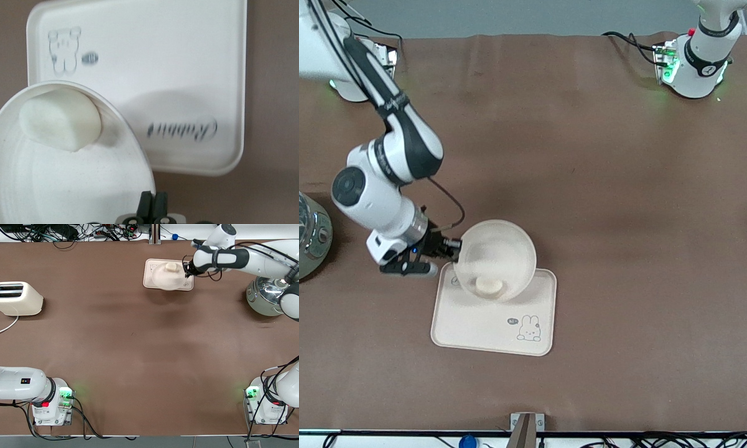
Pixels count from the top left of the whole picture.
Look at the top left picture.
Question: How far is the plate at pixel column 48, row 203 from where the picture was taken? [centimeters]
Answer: 21.1 cm.

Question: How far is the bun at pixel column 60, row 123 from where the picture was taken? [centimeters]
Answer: 15.6 cm.

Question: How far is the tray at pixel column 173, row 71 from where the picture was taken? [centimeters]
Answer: 26.2 cm.

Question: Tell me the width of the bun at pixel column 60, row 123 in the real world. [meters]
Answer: 0.055 m.

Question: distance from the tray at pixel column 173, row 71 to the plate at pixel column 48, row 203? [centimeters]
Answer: 19.1 cm.

